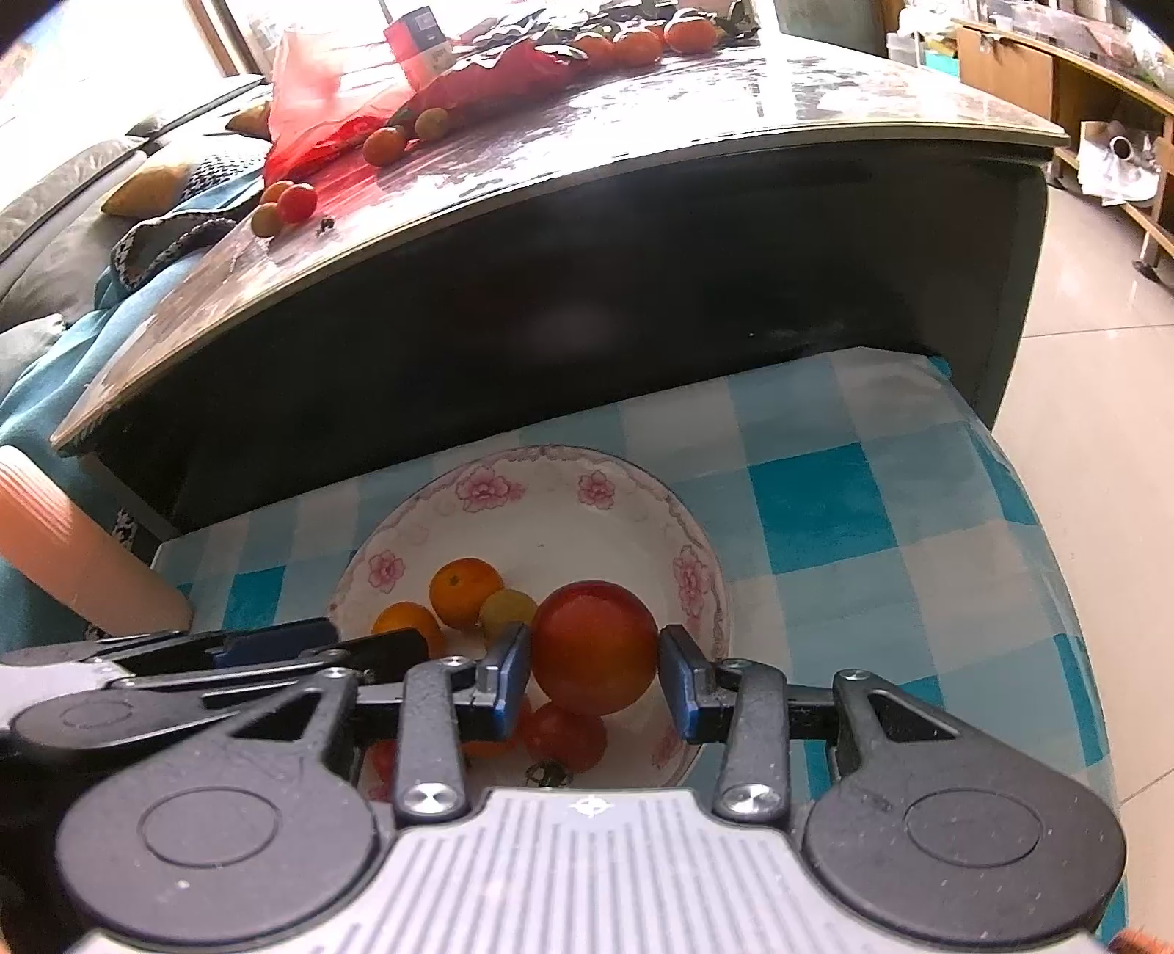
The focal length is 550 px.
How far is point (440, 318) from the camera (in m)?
0.232
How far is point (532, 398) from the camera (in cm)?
27.9
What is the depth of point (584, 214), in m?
0.192
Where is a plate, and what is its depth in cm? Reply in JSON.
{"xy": [548, 514], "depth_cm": 25.1}
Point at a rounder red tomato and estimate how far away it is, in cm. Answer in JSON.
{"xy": [593, 650], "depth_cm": 13.6}
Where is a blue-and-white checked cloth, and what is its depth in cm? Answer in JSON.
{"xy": [870, 525], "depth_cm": 21.1}
